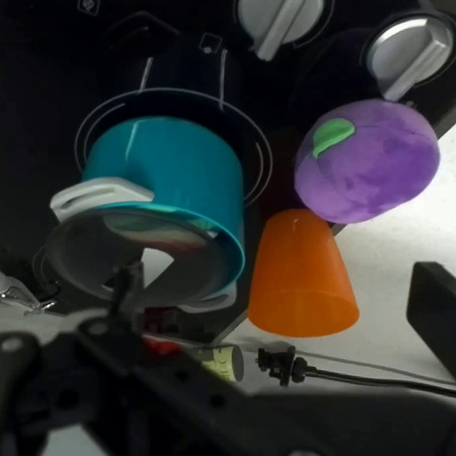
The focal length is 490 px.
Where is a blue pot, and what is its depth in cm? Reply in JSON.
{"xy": [164, 152], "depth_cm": 28.6}
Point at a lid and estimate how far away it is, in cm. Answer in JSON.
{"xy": [110, 236], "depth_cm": 28.1}
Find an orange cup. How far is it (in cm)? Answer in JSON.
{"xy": [298, 282], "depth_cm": 32.8}
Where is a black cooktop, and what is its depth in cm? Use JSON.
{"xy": [77, 38], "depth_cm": 27.7}
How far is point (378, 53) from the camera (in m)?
0.251
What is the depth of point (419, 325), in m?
0.153
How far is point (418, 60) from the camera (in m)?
0.244
